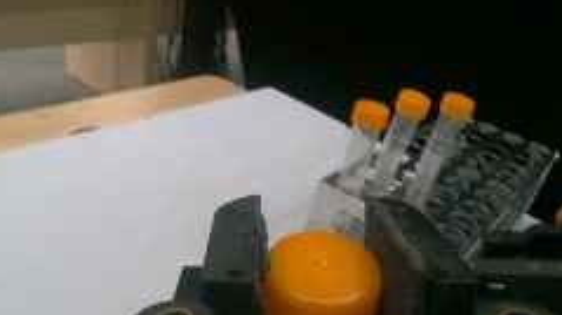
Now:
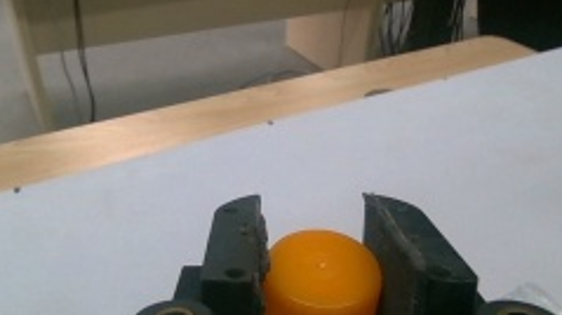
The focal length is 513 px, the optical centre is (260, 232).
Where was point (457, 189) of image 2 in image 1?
[128, 227]
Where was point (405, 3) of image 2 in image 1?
[178, 36]
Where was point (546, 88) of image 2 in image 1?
[240, 126]
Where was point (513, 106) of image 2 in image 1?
[205, 144]
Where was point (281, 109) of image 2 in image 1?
out of view
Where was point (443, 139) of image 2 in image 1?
[129, 178]
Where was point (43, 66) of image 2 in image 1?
out of view
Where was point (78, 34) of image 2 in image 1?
out of view
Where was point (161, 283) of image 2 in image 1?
out of view
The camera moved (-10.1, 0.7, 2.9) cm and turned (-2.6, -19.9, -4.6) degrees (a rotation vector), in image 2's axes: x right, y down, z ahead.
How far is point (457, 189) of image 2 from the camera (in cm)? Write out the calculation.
Same point in image 1: (128, 227)
Lens distortion: small
Without the rotation = (128, 227) rotated by (2.6, 19.9, 4.6) degrees = (311, 201)
Disparity in x = 311 - 457 = -146 px
Pixels from centre = 311 - 260 = 51 px
Depth = (focal length * move right - pixels from centre * move ahead) / disparity = (513 * (-10.1) - 51 * 2.9) / (-146) = (-5181.3 - 147.9) / (-146) = -5329.2 / (-146) = 36.5 cm
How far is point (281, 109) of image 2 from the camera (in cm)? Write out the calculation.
Same point in image 1: out of view, so can't triangulate
Estimated depth ~ 48.7 cm
